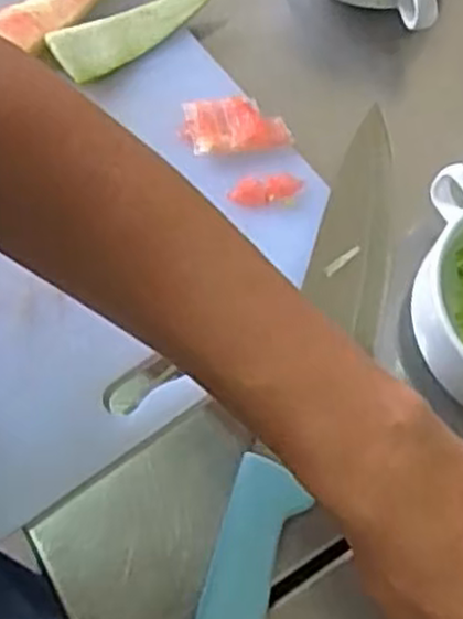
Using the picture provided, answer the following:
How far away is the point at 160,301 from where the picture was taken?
28.4 cm

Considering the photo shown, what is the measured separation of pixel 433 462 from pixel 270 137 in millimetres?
199

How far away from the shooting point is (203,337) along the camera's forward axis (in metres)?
0.28

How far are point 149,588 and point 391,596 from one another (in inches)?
9.16

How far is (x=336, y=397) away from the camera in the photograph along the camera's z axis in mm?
279

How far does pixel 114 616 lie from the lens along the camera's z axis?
486 mm

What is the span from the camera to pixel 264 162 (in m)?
0.41

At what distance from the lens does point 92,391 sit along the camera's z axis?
37.7 centimetres

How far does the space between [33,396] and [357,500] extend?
16.3cm

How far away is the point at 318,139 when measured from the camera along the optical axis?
498mm

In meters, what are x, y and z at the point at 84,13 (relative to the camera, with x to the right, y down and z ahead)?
(-0.083, -0.166, 0.437)

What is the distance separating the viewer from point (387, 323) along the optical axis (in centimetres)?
41.6

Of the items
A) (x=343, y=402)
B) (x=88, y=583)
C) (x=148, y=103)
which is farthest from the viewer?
(x=88, y=583)

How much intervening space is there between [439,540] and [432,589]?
1.6 cm

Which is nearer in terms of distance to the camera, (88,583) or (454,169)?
(454,169)

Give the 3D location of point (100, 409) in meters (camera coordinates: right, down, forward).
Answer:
(-0.060, 0.044, 0.375)

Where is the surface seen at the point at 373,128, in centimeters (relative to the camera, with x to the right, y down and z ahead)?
(7.4, -9.6, 42.4)

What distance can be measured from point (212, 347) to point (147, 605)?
10.17 inches

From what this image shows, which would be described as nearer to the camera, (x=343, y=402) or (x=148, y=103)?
(x=343, y=402)

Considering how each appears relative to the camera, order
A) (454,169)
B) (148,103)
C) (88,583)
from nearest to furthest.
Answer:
1. (454,169)
2. (148,103)
3. (88,583)

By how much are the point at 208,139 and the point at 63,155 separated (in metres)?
0.15

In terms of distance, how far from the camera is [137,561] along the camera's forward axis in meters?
0.49
